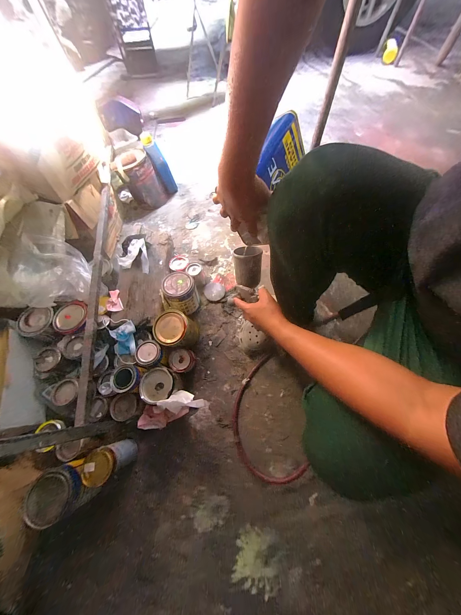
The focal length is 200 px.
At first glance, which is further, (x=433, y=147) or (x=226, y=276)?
(x=433, y=147)

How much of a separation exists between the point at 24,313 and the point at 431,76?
2674mm

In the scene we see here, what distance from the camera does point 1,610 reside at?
1.146ft

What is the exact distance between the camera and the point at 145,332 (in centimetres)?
63.8

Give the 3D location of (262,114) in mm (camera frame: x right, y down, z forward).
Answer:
(44, -261, 271)

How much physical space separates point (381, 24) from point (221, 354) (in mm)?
2620

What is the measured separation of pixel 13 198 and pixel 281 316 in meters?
0.78

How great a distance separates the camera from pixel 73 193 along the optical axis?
2.167 ft

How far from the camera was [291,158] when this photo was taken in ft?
1.49

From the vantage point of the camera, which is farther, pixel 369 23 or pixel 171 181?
pixel 369 23

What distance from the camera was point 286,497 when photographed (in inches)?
20.07

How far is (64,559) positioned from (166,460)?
24.0 centimetres

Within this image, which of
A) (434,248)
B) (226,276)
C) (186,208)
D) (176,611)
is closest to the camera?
(434,248)

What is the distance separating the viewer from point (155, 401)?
0.52m

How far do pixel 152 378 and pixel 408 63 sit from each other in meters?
2.70

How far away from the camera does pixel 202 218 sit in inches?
38.03

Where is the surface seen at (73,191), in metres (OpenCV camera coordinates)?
(-0.516, -0.381, 0.658)

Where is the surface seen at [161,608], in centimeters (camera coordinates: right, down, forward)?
(-14.8, 65.1, 43.4)

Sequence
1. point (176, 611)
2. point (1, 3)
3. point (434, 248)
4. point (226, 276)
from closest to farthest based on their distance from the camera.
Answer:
point (434, 248), point (176, 611), point (226, 276), point (1, 3)

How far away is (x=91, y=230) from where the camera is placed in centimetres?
74.4

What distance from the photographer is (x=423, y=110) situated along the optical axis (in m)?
1.23

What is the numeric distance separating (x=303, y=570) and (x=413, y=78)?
8.611 feet

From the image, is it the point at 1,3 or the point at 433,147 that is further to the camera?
the point at 1,3
